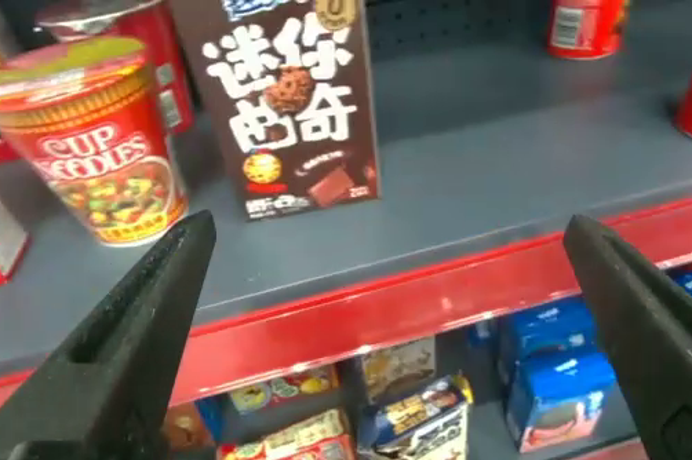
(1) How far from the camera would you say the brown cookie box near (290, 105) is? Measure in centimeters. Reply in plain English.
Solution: The brown cookie box near (290, 105) has a depth from the camera of 23.5 centimeters.
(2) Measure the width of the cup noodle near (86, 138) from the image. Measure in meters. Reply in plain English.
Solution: In reality, the cup noodle near (86, 138) is 0.082 meters wide.
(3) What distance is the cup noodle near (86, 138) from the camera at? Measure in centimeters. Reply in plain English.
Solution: Seen from the camera, the cup noodle near (86, 138) lies at a depth of 22.3 centimeters.
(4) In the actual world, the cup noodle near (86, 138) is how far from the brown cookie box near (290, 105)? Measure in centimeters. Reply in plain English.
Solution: The 3D distance between the cup noodle near (86, 138) and the brown cookie box near (290, 105) comes to 10.3 centimeters.
